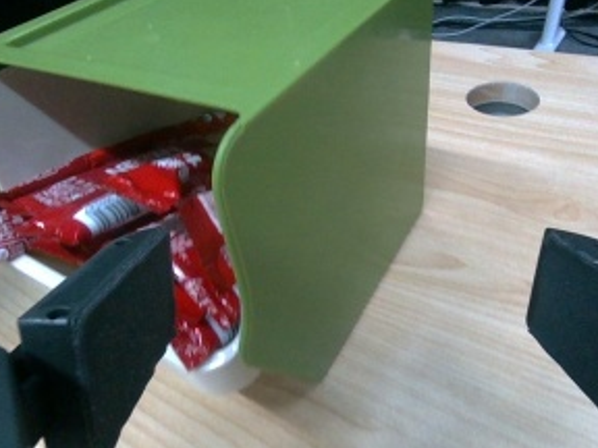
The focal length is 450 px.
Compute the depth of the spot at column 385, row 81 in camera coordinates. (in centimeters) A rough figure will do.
Somewhere near 16 centimetres.
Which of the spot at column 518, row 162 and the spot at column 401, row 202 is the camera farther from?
That's the spot at column 518, row 162.
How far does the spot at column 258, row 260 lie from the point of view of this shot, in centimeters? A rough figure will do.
Maybe 12 centimetres.
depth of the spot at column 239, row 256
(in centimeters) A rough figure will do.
Somewhere near 11 centimetres.
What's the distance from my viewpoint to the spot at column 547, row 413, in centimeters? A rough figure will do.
That's 17 centimetres.
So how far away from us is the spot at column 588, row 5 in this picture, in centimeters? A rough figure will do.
Roughly 164 centimetres from the viewpoint.
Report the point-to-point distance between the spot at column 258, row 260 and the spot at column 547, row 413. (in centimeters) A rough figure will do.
13 centimetres or so.
